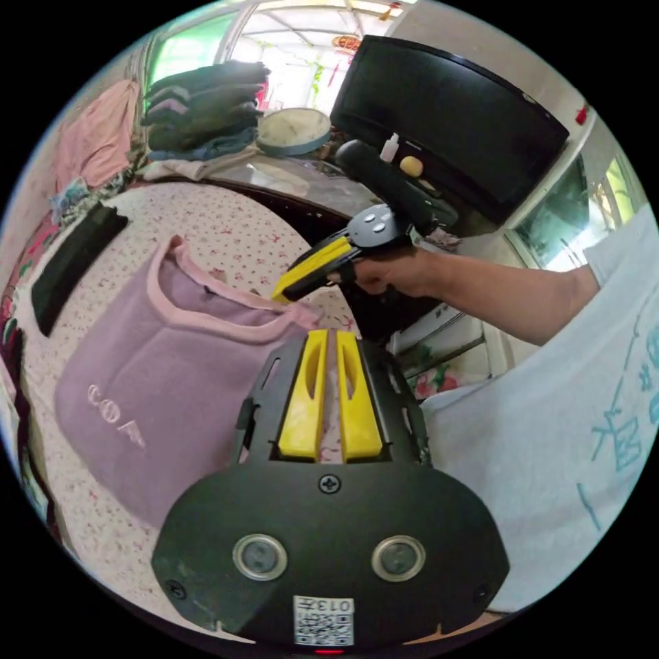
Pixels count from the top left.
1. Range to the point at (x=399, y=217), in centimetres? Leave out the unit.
16.0
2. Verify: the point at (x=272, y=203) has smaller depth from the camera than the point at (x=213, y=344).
No.
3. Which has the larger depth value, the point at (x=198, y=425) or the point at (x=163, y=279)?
point at (x=163, y=279)
